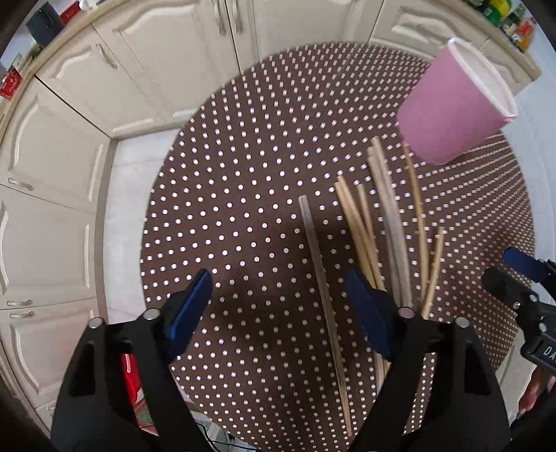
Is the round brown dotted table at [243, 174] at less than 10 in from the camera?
yes
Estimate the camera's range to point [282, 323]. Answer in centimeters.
about 16.2 cm
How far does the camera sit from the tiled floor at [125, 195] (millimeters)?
about 891 mm
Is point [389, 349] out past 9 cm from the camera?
no
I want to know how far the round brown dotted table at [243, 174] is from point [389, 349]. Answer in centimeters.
about 16.6 cm
